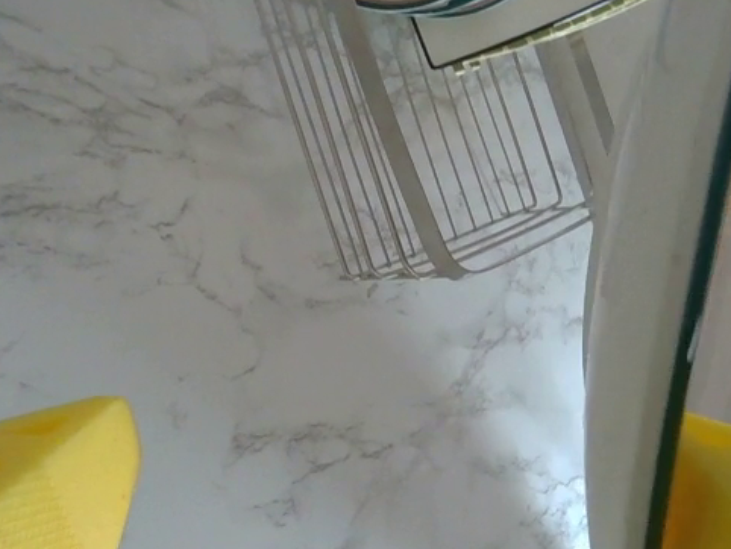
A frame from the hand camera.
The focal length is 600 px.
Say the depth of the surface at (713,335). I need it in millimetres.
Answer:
200 mm
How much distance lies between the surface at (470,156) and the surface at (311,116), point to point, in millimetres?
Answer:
193 mm
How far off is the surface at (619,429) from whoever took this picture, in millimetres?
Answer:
72 mm
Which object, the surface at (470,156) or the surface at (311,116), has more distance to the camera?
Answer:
the surface at (470,156)
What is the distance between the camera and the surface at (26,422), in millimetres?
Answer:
83 mm
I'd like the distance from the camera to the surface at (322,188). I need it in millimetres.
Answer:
409 mm
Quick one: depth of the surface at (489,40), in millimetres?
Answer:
460 mm
